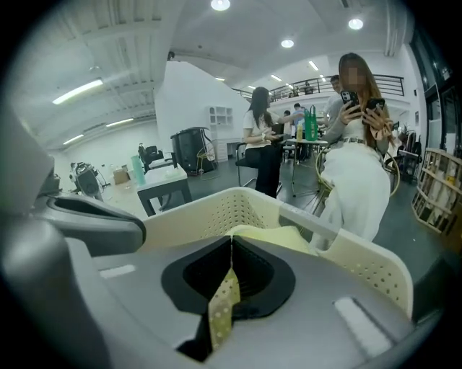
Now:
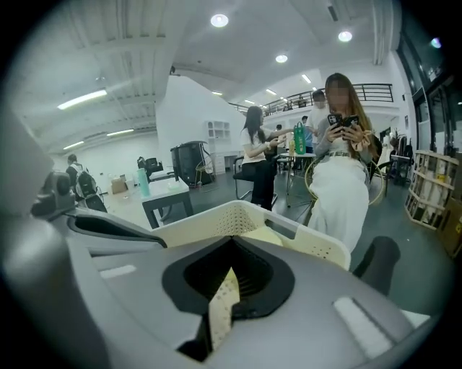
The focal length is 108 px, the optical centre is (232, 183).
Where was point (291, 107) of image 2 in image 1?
[298, 93]
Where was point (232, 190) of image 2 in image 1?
[235, 178]
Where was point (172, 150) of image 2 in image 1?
[172, 137]
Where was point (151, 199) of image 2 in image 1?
[148, 188]
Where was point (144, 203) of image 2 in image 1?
[139, 192]
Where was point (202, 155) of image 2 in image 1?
[203, 141]
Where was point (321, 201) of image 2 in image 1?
[338, 190]
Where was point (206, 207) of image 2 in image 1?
[203, 195]
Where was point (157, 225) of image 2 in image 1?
[153, 213]
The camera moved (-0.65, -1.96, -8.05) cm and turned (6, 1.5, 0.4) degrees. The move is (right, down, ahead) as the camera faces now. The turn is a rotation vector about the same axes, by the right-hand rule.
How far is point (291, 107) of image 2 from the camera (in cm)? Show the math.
Match in image 1: (298, 93)
Lens distortion: too large to triangulate
Depth by eye: about 481.2 cm
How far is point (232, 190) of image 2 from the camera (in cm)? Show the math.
Match in image 1: (235, 178)
Lens distortion: small
With the camera's turn undone = (235, 178) rotated by (-6, -1.5, -0.4) degrees = (232, 189)
Parallax in y = 189 - 190 = -1 px, too small to triangulate
Depth by eye: about 216.7 cm
